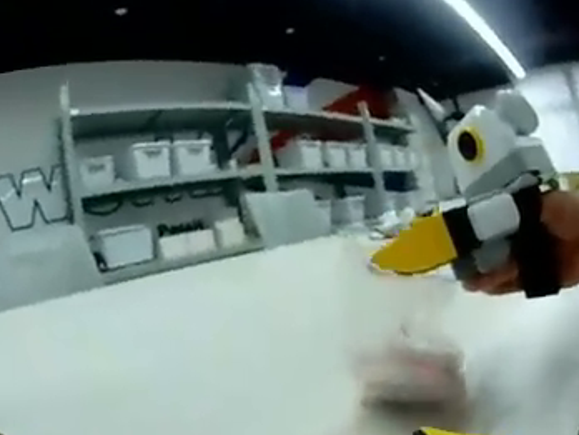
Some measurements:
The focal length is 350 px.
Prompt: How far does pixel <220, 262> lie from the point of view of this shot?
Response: The distance from the camera to pixel <220, 262> is 1.222 m.

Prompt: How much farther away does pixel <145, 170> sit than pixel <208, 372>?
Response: The depth of pixel <145, 170> exceeds that of pixel <208, 372> by 1.966 m.

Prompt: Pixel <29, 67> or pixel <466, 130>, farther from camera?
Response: Of pixel <29, 67> and pixel <466, 130>, the one sitting further away is pixel <29, 67>.

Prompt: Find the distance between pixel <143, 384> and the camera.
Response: The camera's distance to pixel <143, 384> comes out to 0.268 m.

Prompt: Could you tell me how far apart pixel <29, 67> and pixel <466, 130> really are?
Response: The Euclidean distance from pixel <29, 67> to pixel <466, 130> measures 3.427 m.

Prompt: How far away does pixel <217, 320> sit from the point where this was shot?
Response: The depth of pixel <217, 320> is 0.461 m.

